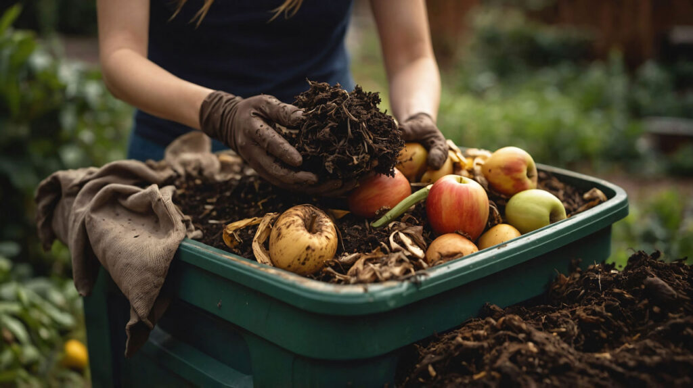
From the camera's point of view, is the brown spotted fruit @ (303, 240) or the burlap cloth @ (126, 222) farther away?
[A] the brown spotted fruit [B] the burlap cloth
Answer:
[B] the burlap cloth
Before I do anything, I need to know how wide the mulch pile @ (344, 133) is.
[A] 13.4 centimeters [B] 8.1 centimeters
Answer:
[A] 13.4 centimeters
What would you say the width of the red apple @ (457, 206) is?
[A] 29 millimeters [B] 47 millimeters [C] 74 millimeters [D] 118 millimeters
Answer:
[C] 74 millimeters
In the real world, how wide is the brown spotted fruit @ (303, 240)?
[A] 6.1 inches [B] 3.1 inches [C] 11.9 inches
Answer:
[B] 3.1 inches
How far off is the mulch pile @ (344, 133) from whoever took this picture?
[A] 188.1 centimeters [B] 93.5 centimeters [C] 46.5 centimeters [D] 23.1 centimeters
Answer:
[B] 93.5 centimeters
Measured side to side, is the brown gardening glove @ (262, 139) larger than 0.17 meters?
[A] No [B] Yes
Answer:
[A] No
